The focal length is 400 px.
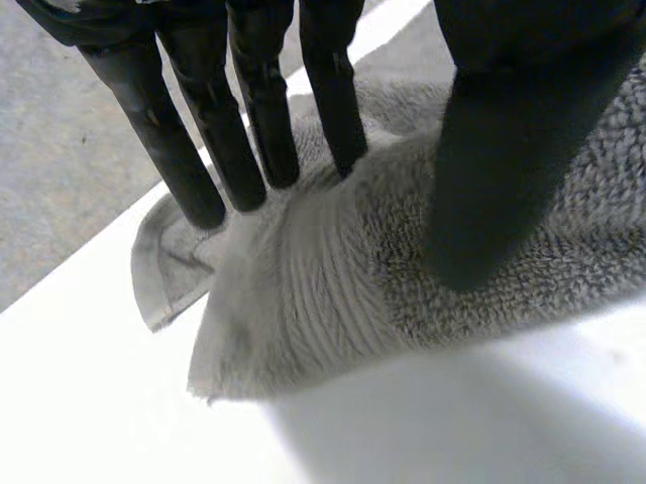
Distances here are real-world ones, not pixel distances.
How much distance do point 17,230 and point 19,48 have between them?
214 mm

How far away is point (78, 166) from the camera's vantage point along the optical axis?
509 millimetres

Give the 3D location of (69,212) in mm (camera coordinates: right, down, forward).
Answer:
(-335, -44, 517)

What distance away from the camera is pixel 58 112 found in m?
0.48

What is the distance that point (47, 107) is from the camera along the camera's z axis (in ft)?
1.57

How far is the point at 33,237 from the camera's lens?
19.83 inches

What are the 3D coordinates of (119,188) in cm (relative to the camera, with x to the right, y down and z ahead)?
(-28.0, -7.9, 54.0)

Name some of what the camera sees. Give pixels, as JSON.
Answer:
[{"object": "cloth", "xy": [323, 272]}]

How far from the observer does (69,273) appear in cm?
47.5

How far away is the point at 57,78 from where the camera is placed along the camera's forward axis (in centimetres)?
47.5

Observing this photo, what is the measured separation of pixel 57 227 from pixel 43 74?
0.19m

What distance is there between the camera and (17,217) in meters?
0.49

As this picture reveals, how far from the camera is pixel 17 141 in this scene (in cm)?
47.1

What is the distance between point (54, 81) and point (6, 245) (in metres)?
0.21

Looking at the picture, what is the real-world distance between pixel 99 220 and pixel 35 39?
0.22 metres
